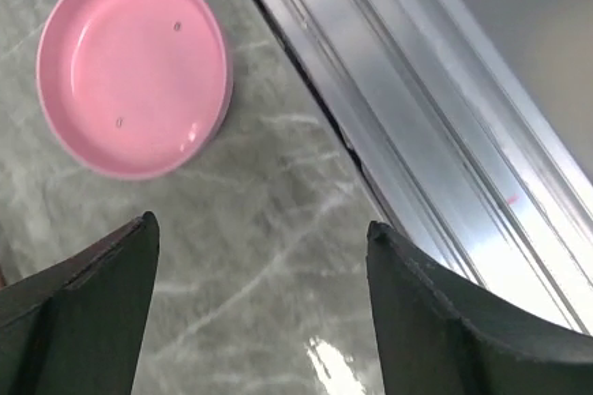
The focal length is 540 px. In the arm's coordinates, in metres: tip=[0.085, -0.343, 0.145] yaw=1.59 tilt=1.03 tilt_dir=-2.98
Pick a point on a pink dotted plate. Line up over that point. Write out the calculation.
Pink dotted plate: at (135, 81)
Where the gripper would land: (331, 238)
Error right in the image ≈ -0.110 m
Error up in the image ≈ 0.088 m
Image right, in the arm's axes = (cos(yaw), sin(yaw)) = (cos(1.59), sin(1.59)) = (-0.019, 1.000)
Image up, in the arm's axes = (-sin(yaw), cos(yaw)) = (-1.000, -0.019)
Move = error right · image right + error up · image up = -0.110 · (-0.019, 1.000) + 0.088 · (-1.000, -0.019) = (-0.086, -0.112) m
New position = tip + move = (0.085, -0.343) + (-0.086, -0.112) = (-0.001, -0.455) m
Length of the move = √((-0.086)² + (-0.112)²) = 0.141 m
Lined up before the move (within 0.02 m)? 0.141 ≥ 0.02, so no
